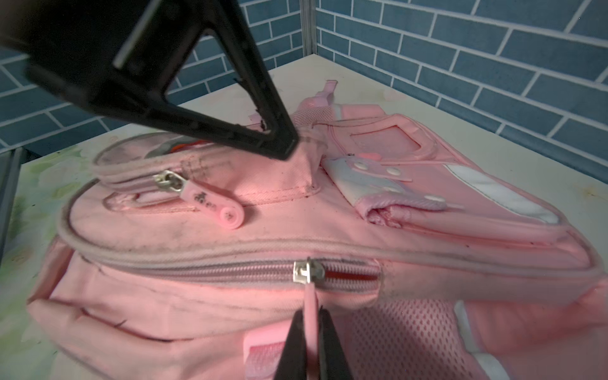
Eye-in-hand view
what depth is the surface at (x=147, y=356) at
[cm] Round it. 13
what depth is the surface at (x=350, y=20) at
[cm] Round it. 54
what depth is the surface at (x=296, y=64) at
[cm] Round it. 61
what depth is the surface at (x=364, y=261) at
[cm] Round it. 12
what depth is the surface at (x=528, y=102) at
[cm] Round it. 35
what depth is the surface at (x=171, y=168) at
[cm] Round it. 10
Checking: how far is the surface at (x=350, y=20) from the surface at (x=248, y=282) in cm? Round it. 65
